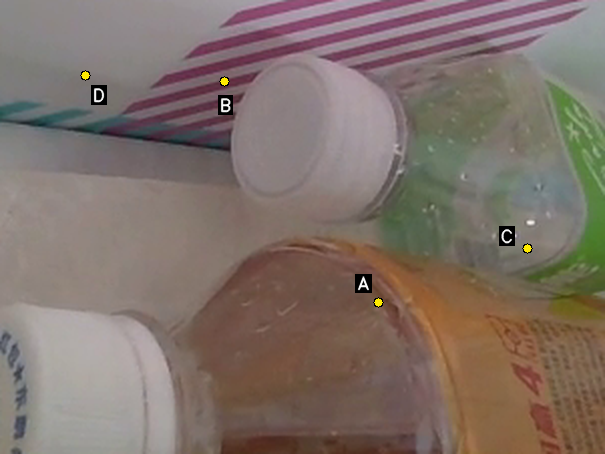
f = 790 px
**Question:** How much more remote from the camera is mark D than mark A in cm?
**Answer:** 4.3

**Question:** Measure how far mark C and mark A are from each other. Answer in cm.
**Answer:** 7.1

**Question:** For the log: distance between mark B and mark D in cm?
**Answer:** 3.3

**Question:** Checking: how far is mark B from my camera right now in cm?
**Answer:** 17.8

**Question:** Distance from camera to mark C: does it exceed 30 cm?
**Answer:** No

